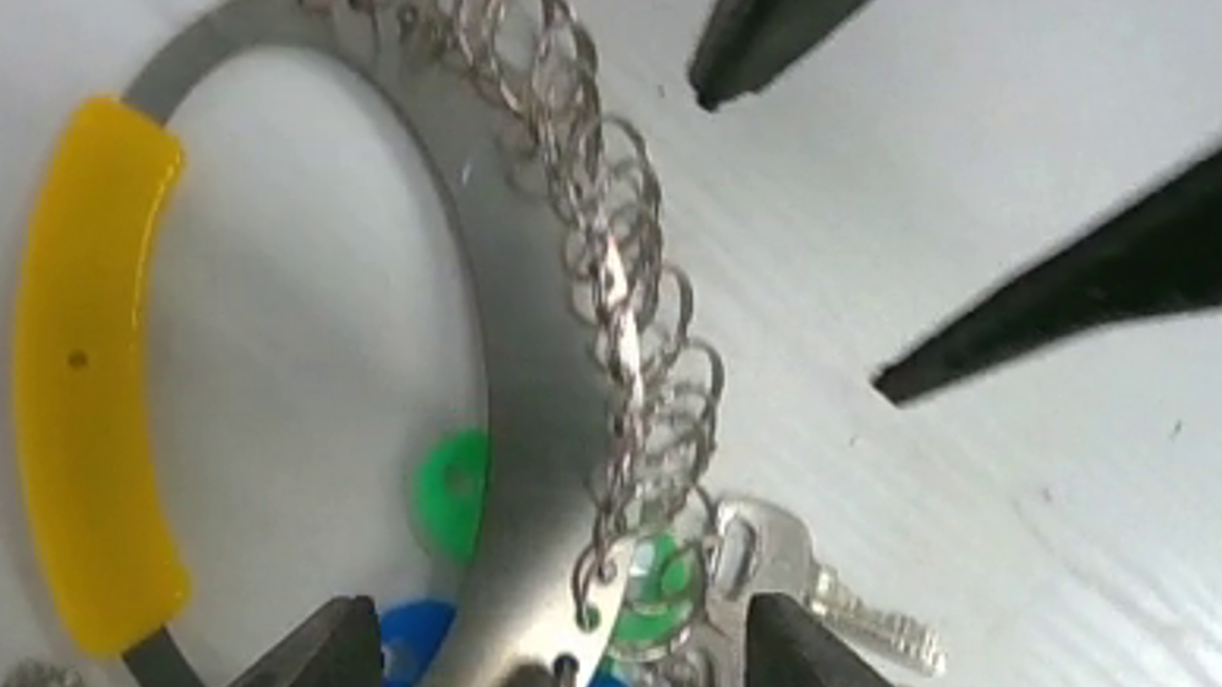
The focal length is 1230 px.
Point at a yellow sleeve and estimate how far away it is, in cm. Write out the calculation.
Pixel: (92, 370)
Edges: (96, 99), (104, 653)
Size in pixels = √((104 - 96)² + (653 - 99)²) = 554 px
Physical size ≈ 8.1 cm
Distance = focal length · physical size / size in pixels = 1230 · 8.1 / 554 = 18.0 cm
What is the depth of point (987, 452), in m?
0.235
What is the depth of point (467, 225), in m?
0.202
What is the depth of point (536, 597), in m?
0.194
